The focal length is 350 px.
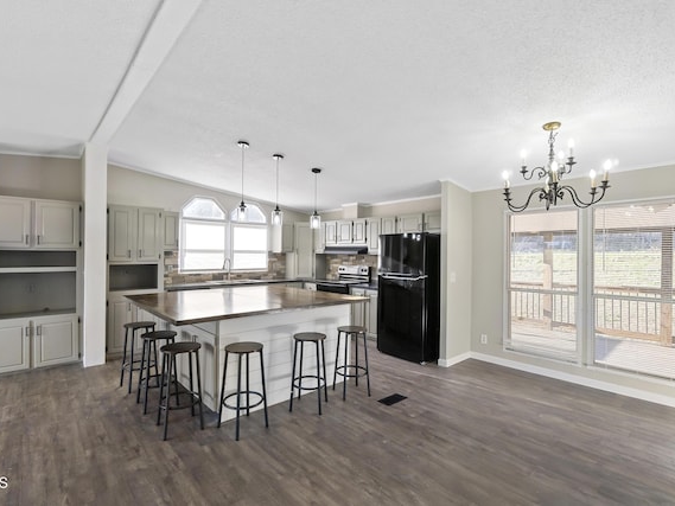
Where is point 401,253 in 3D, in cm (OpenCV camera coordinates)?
(86, 0, 475)

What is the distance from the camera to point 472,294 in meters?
4.90

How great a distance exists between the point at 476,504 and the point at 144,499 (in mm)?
1895

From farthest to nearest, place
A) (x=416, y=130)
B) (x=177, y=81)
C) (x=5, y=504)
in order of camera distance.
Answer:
(x=416, y=130) > (x=177, y=81) > (x=5, y=504)

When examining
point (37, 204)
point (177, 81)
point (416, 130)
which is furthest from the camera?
point (37, 204)

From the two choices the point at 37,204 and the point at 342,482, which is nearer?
the point at 342,482

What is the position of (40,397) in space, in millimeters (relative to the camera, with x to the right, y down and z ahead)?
(-2853, 1391, 3234)

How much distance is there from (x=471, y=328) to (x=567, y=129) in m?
2.87

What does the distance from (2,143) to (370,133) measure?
4232mm

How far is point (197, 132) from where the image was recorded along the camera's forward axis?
3693mm

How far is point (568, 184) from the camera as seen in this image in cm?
405

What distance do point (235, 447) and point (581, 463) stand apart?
243 cm

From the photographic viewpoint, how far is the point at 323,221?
706cm

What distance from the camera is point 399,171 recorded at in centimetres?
437

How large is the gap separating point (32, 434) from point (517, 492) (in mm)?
3453

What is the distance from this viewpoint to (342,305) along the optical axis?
381 cm

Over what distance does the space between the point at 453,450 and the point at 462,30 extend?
275 centimetres

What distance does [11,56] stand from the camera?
2316 mm

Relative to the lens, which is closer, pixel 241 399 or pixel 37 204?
pixel 241 399

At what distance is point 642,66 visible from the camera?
209 centimetres

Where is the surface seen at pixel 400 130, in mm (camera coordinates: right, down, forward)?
(583, -1142, 3270)

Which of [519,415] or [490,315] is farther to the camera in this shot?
[490,315]

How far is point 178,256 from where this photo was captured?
563 centimetres
